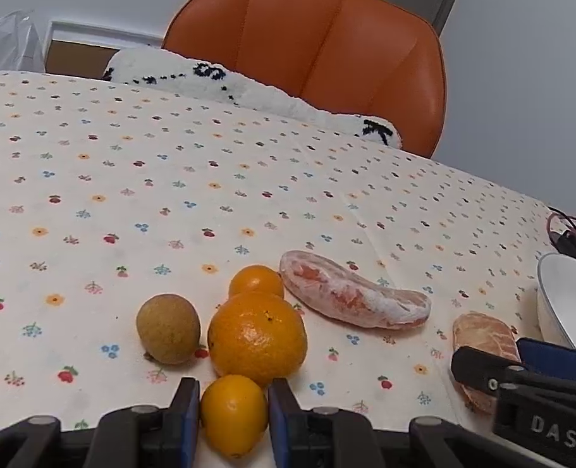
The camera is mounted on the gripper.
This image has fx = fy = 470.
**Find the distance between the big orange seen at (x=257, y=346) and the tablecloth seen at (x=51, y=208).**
approx. 14.4 cm

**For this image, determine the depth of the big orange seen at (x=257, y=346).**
approx. 16.9 cm

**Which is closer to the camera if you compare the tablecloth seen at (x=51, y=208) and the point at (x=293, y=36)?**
the tablecloth seen at (x=51, y=208)

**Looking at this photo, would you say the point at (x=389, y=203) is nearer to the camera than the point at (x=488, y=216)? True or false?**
true

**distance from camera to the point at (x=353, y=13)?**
approx. 77.5 cm

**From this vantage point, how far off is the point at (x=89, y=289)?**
approx. 19.5 cm

